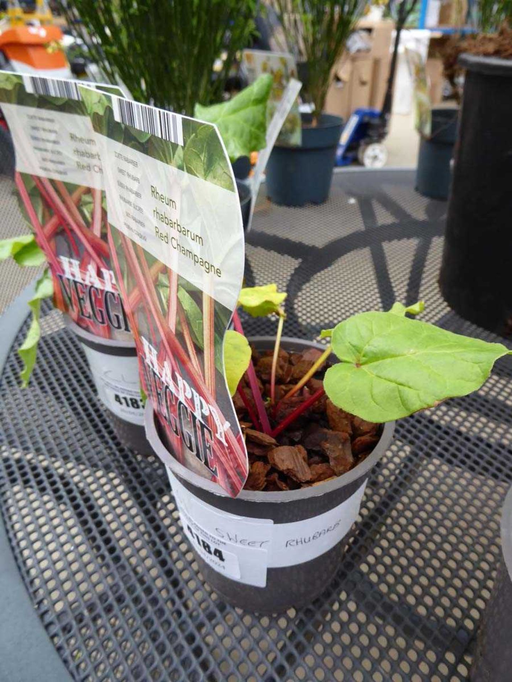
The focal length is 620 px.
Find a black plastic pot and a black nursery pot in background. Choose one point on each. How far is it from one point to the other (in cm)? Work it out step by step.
Black plastic pot: pixel (267, 525), depth ≈ 40.3 cm
Black nursery pot in background: pixel (305, 164), depth ≈ 82.9 cm
Gap across the image ≈ 35.9 cm
Depth gap = 82.9 − 40.3 = 42.6 cm
Straight-line distance = √(gap across the image² + depth gap²) = √(35.9² + 42.6²) = 55.7 cm
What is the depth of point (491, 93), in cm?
58.9
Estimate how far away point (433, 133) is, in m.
0.894
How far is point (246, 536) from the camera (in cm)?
40.9
